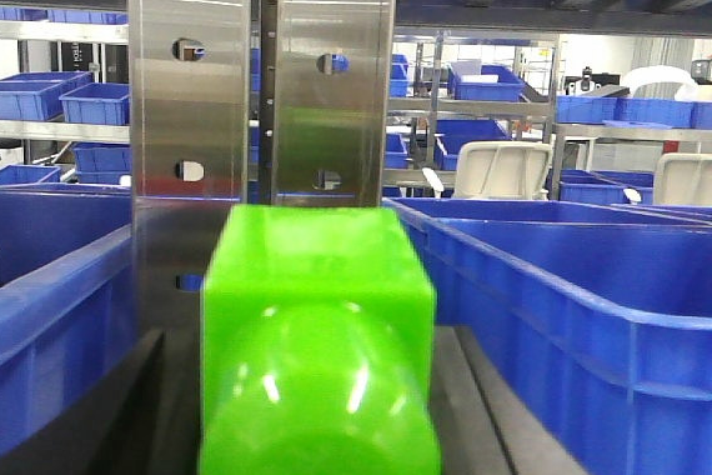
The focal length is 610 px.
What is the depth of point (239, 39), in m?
0.25
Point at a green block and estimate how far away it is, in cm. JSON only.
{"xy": [315, 283], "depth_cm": 8.7}
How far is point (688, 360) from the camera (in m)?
0.23
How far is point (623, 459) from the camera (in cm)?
24.8
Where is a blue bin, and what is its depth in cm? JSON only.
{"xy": [562, 309], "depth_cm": 29.7}
